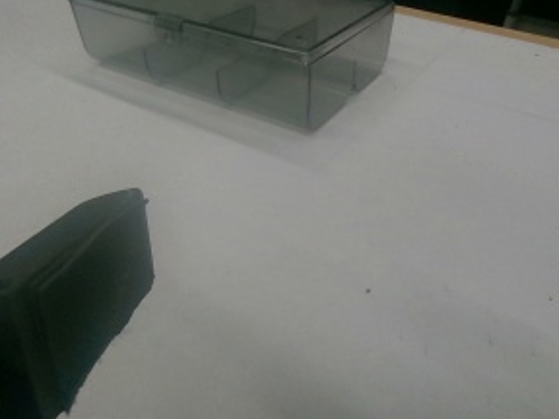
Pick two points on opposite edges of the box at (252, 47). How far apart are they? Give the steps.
Physical size ≈ 20.8 cm
Edge pixels: (72, 12), (379, 73)
Apparent size = √((379 - 72)² + (73 - 12)²) = 313 px
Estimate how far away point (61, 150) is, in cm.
21.7
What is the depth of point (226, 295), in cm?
15.3
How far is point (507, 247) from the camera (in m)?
0.181
